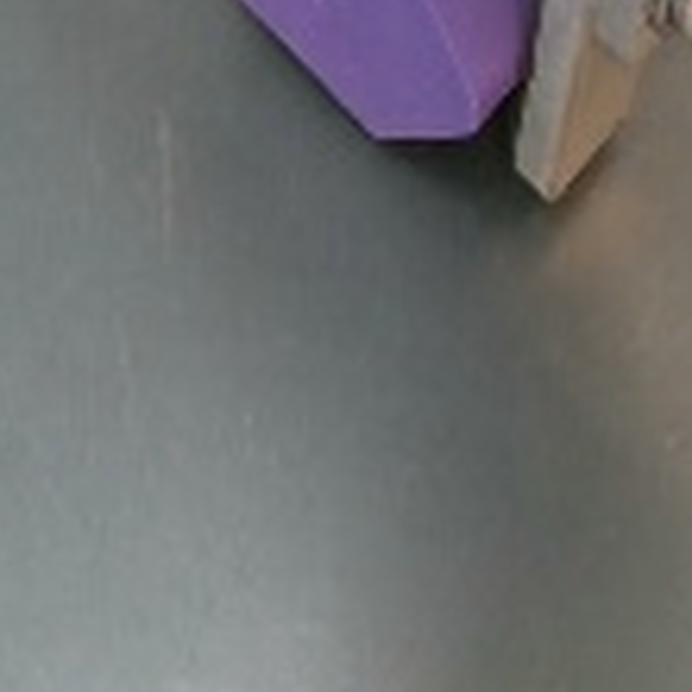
**Question:** need distance point 525,279 to point 682,632
In inches, please.
**Answer:** ~1.5 inches.

**Question:** is the camera less than 10 inches away from point 682,632
**Answer:** Yes.

**Question:** What's the depth of point 525,279 in this frame? In inches, please.
**Answer:** ~5.4 inches.

**Question:** Is point 267,166 less than 10 inches away from where the picture was taken?
**Answer:** Yes.

**Question:** dist point 97,525 to point 613,437? In inches, please.
**Answer:** ~2.6 inches.

**Question:** How far does the camera sit from point 66,462? In inches, please.
**Answer:** ~5.2 inches.

**Question:** Under 2.6 inches from the camera, point 223,581?
**Answer:** No.

**Question:** How far does point 97,525 lie from the point of view of this shot? In inches, please.
**Answer:** ~5.0 inches.

